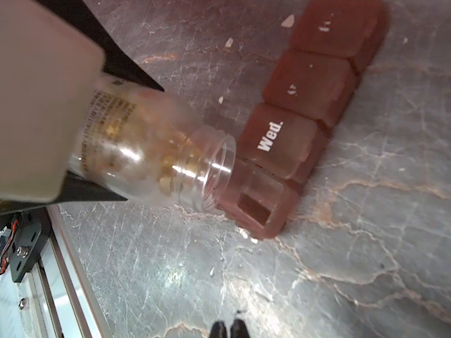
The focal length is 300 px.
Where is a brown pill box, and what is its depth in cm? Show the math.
Location: (343, 24)
Opposite edges: (305, 10), (382, 40)
Span in the image = sqrt((382 - 305)^2 + (40 - 10)^2) = 83 px
Real span: about 4.0 cm
Distance from the camera = focal length * real span / span in the image = 300 * 4.0 / 83 = 14.5 cm
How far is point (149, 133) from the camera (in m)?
0.12
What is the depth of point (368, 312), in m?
0.12
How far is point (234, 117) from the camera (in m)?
0.20
